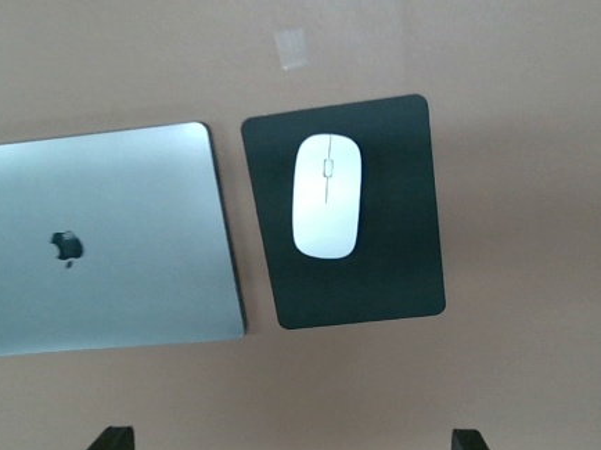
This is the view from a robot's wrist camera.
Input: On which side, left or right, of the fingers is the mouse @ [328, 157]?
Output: Right
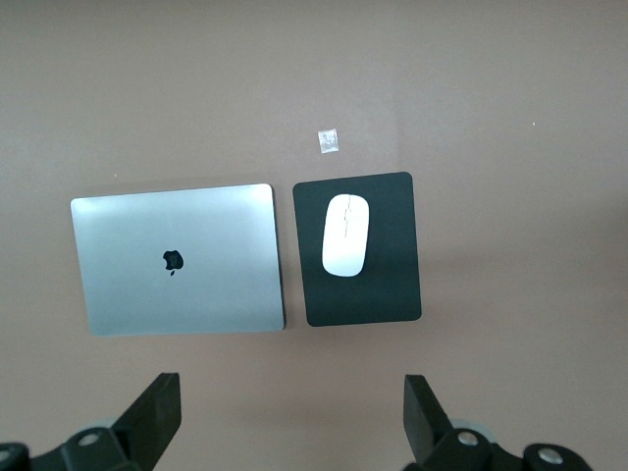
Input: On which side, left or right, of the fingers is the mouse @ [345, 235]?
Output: Right
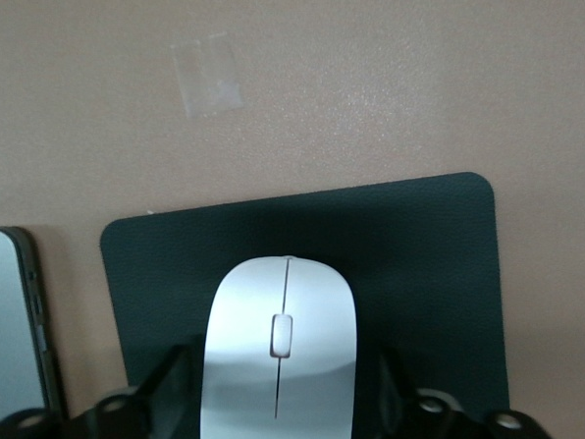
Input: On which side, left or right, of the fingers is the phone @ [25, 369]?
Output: Left
